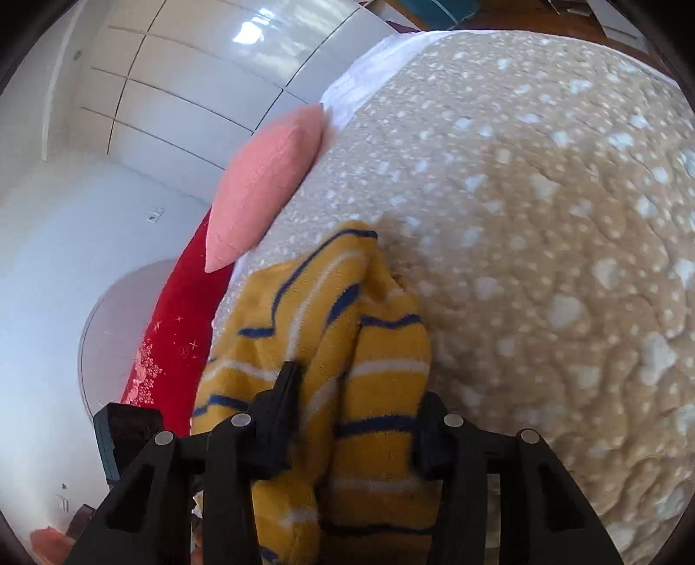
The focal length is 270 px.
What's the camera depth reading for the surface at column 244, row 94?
5 feet
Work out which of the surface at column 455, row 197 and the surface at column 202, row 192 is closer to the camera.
the surface at column 455, row 197
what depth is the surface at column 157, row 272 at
5 feet
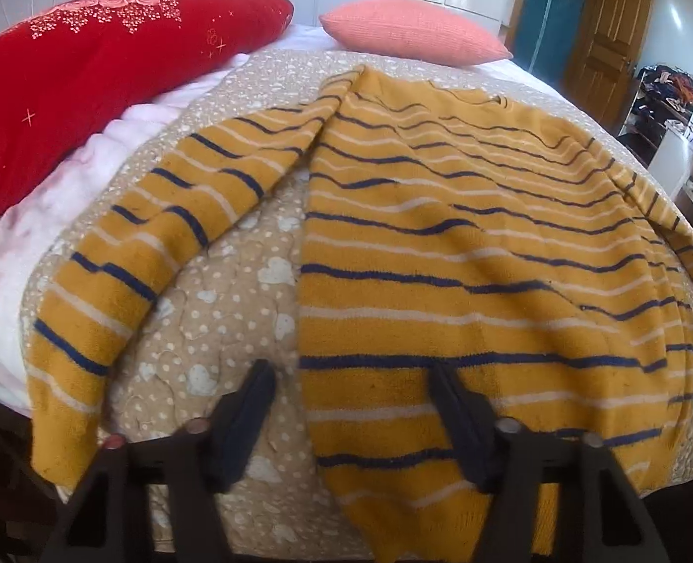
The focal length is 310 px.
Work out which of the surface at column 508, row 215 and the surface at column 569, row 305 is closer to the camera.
the surface at column 569, row 305
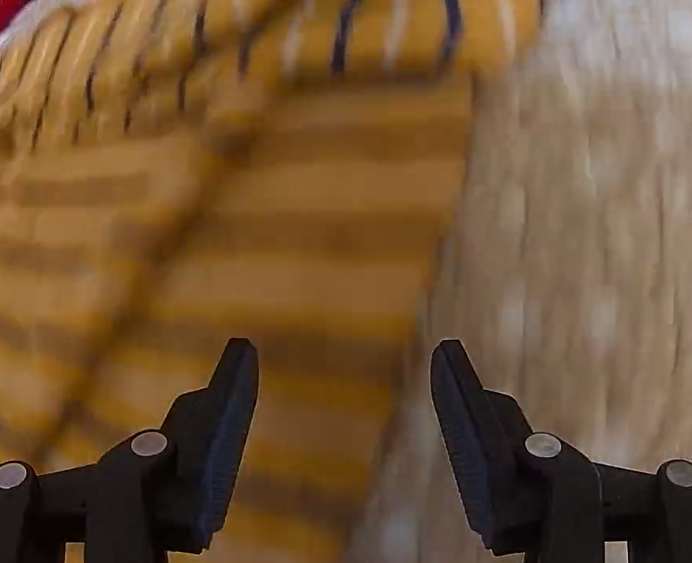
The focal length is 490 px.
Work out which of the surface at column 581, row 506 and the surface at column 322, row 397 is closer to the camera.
the surface at column 581, row 506
